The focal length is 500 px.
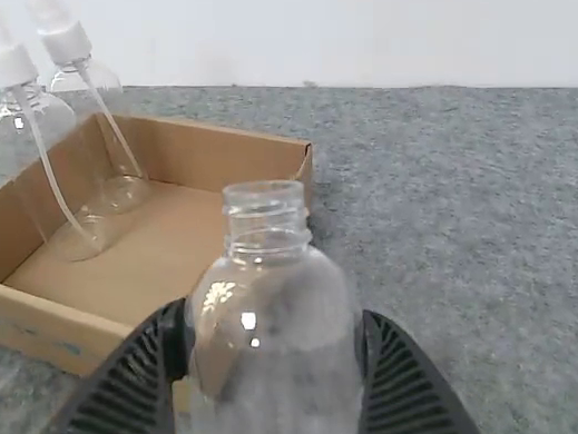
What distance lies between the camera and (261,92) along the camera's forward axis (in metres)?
0.439

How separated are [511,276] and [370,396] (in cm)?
21.1

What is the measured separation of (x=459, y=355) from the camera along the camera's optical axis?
0.810 feet

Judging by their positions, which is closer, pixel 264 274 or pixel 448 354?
pixel 264 274

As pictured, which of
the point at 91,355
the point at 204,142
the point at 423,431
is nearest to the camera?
the point at 423,431

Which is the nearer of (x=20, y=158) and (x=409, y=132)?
(x=20, y=158)

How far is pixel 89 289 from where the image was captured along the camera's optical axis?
0.951ft

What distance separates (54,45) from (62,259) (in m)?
0.124

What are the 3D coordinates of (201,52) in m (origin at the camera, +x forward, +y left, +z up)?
(0.477, 0.083, 0.156)

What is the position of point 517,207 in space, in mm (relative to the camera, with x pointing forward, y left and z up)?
(318, -145, 6)

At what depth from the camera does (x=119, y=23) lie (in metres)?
0.468

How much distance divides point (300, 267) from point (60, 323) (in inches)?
5.81

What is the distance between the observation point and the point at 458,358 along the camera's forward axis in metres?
0.246

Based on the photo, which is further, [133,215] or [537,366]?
[133,215]

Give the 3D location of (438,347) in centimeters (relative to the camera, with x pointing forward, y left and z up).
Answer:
(25.1, -7.5, -6.5)

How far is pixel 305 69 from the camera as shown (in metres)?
0.463

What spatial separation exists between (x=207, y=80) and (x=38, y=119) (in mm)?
237

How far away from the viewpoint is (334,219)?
31.9 centimetres

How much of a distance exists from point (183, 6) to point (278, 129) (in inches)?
6.15

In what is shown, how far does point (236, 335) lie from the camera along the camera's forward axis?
0.115 m

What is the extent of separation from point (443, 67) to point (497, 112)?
0.074 metres

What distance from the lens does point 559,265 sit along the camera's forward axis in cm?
28.3

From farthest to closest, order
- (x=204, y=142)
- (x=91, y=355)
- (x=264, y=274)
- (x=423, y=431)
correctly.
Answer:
1. (x=204, y=142)
2. (x=91, y=355)
3. (x=264, y=274)
4. (x=423, y=431)
